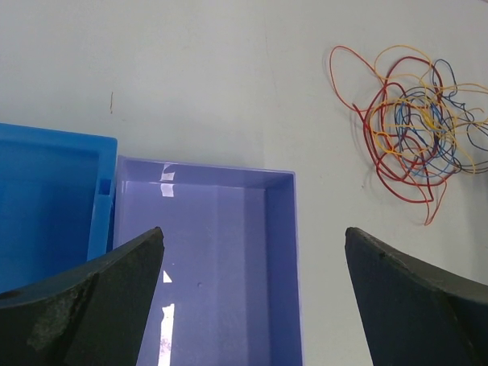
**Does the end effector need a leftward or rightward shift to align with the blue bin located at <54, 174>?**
Left.

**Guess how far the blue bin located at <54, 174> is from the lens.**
10.4 in.

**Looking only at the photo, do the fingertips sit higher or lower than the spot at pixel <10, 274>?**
Higher.

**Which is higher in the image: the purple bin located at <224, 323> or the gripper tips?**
The gripper tips.

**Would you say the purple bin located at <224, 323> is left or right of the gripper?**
Left.

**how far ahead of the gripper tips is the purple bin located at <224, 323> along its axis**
1.0 in.

